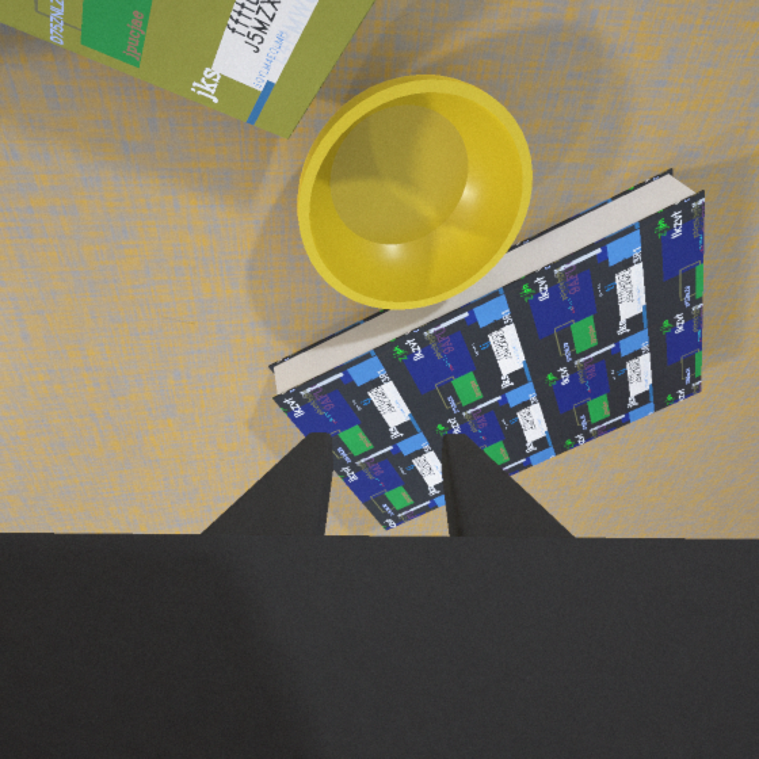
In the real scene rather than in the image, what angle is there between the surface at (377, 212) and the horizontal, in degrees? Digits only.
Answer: 0
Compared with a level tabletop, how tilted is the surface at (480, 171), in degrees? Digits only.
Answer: 49
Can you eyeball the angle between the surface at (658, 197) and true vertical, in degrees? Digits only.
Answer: 0
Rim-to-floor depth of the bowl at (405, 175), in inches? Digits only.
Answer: 1.0
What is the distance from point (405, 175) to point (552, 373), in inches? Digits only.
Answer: 5.0
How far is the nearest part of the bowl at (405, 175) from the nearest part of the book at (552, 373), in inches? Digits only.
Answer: 0.6
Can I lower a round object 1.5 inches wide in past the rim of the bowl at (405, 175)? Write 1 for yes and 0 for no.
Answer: 1
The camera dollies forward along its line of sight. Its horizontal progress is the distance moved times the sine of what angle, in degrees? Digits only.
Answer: 44
